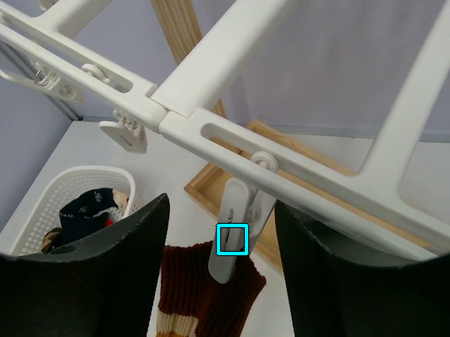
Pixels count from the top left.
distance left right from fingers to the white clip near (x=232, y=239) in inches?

right by 0.2 inches

